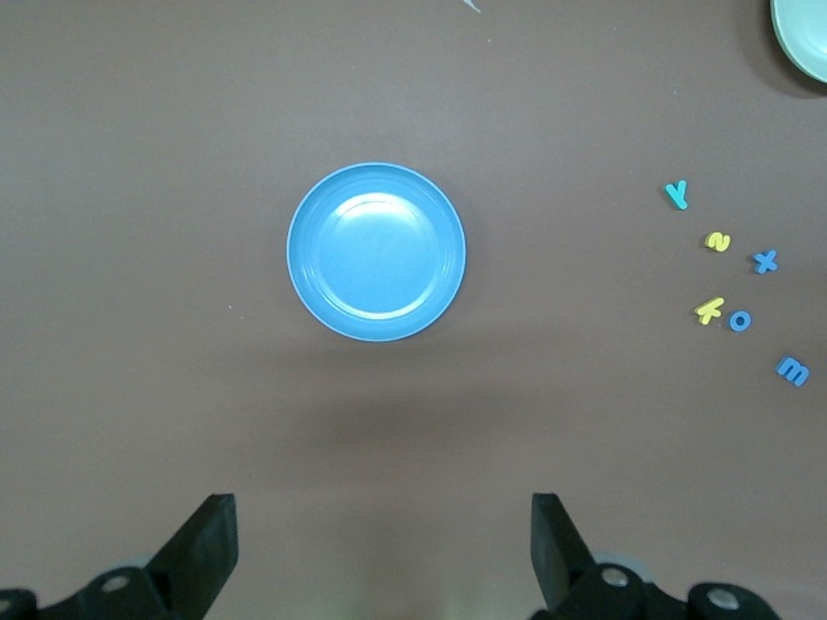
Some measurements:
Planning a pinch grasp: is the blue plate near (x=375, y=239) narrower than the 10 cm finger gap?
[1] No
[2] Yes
[1]
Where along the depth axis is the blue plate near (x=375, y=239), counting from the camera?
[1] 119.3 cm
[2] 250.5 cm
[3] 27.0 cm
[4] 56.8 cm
[4]
